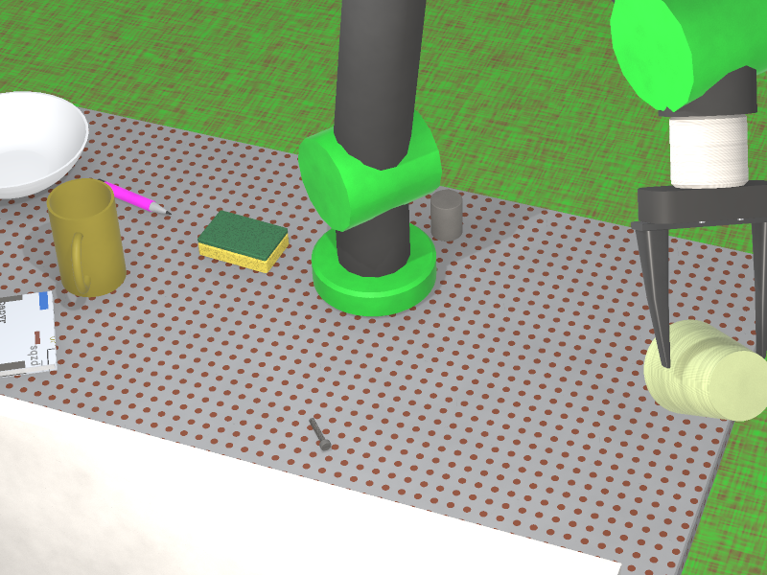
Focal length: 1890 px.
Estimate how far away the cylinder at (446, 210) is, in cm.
211.2
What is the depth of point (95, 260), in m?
2.06
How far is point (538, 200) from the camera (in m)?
3.23
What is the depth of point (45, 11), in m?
3.71
